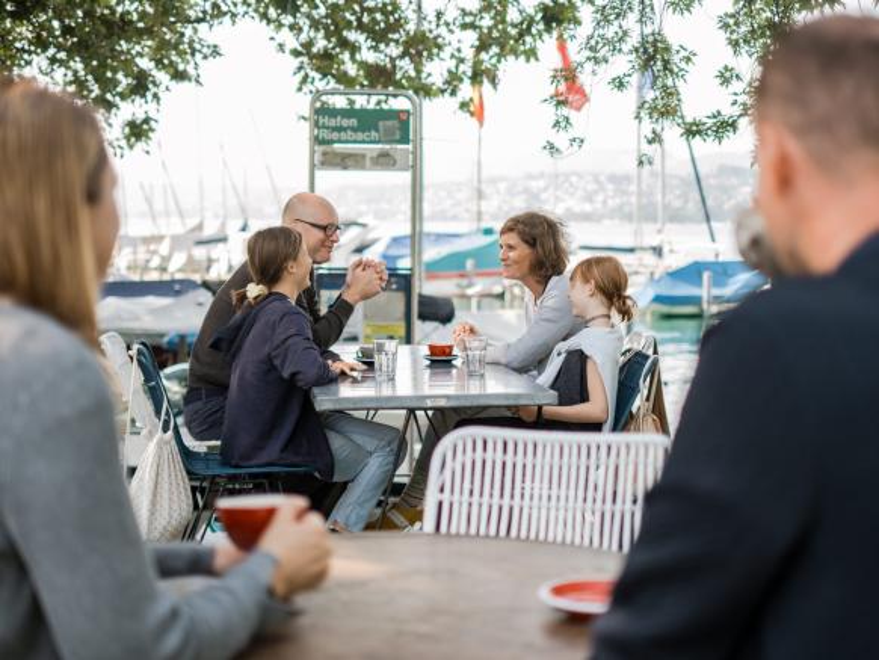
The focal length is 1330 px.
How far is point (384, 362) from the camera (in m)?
5.082
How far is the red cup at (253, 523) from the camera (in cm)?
156.2
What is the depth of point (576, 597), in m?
1.713
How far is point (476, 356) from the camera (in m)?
5.102
